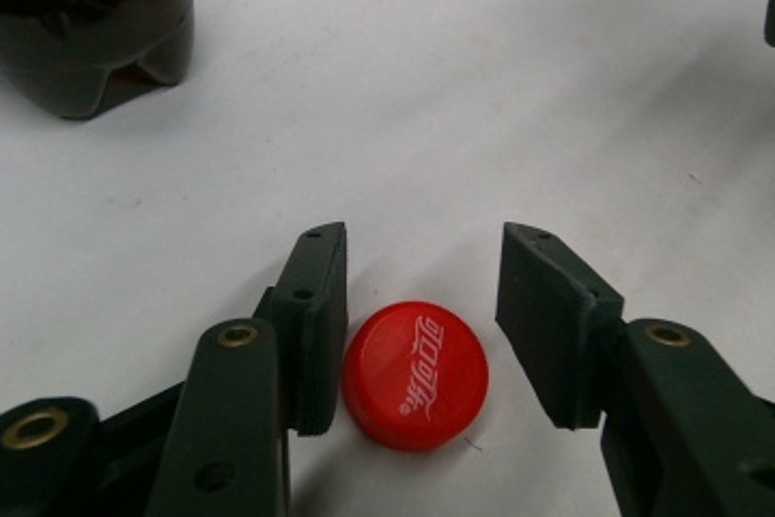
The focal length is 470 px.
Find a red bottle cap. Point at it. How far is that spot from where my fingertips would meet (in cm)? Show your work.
Where the fingertips would meet: at (431, 289), depth ≈ 11.4 cm
Red bottle cap: at (416, 373), depth ≈ 9.4 cm
Forward = object depth - fingertip depth = 9.4 - 11.4 = -2.0 cm
Right of the fingertips ≈ -0.5 cm
Down from the fingertips ≈ 1.6 cm
Straight-line distance = √(forward² + right² + down²) = √((-2.0)² + (-0.5)² + 1.6²) = 2.6 cm
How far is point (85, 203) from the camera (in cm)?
11.2
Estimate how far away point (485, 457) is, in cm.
10.0
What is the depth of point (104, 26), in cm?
10.1
